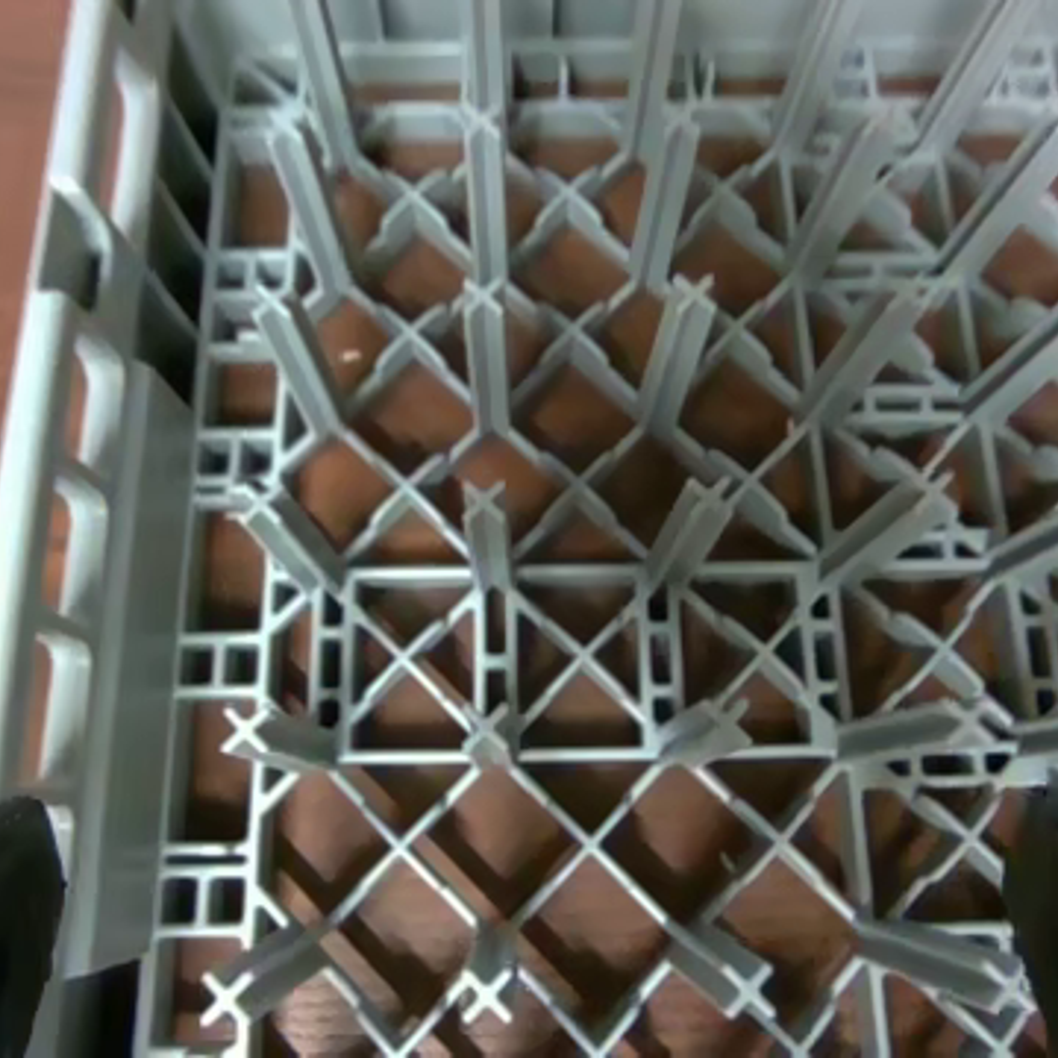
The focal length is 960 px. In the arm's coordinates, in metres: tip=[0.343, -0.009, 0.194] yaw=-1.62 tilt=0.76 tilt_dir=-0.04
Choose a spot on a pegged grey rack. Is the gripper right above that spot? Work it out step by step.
Pegged grey rack: at (615, 589)
Spot straight below the gripper: (528, 862)
Error right in the picture: about 0.027 m
Error up in the picture: about 0.080 m
Picture right, in the arm's axes = (cos(yaw), sin(yaw)) = (cos(-1.62), sin(-1.62)) = (-0.049, -0.999)
Picture up, in the arm's axes = (-sin(yaw), cos(yaw)) = (0.999, -0.049)
Move = error right * picture right + error up * picture up = 0.027 * (-0.049, -0.999) + 0.080 * (0.999, -0.049) = (0.079, -0.031) m
Target = tip + move = (0.343, -0.009) + (0.079, -0.031) = (0.422, -0.040) m
Distance to move = sqrt(0.079^2 + (-0.031)^2) = 0.085 m
Lined up (within 0.02 m)? 0.085 >= 0.02, so no
